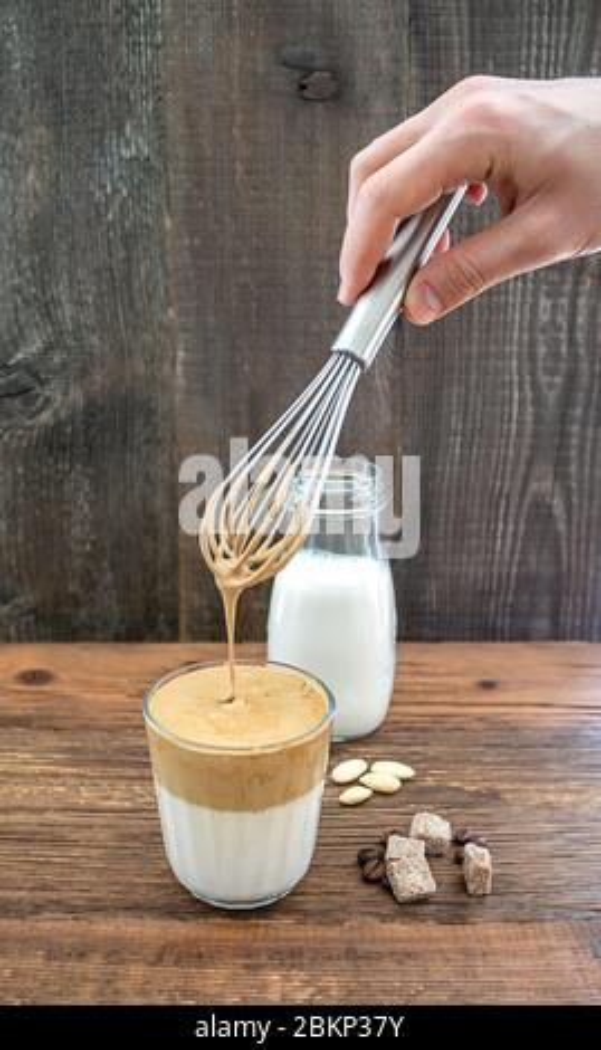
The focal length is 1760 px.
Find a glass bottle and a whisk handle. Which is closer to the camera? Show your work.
Glass bottle: pixel (340, 602), depth ~ 90.0 cm
Whisk handle: pixel (394, 280), depth ~ 80.8 cm
Compare the depths: 80.8 < 90.0
Answer: whisk handle
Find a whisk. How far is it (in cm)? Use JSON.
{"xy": [311, 425], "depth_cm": 85.2}
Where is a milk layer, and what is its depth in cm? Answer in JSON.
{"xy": [240, 847], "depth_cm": 76.7}
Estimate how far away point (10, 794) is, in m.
0.857
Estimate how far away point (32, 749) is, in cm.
90.4
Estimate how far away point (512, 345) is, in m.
1.049
